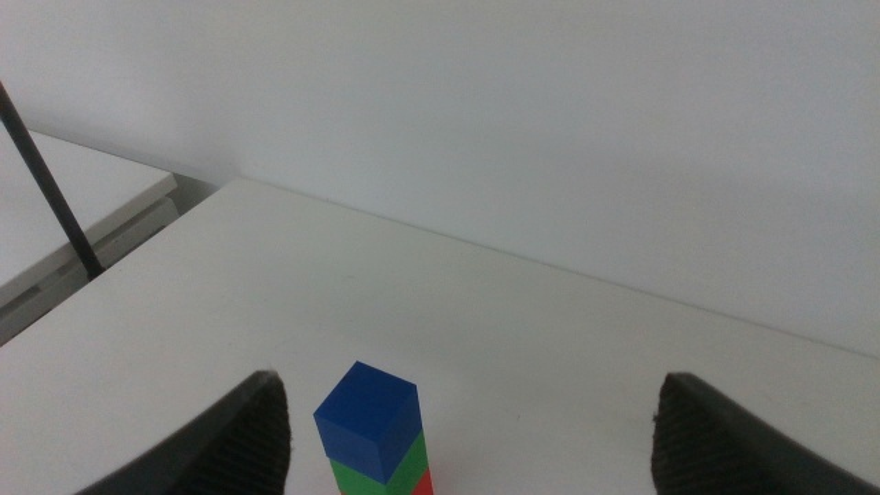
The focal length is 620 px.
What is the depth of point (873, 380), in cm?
58.7
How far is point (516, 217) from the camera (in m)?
0.717
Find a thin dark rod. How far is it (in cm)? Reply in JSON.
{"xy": [50, 179], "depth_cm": 75.0}
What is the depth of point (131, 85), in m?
0.943
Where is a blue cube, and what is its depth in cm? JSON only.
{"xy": [367, 415], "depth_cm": 38.9}
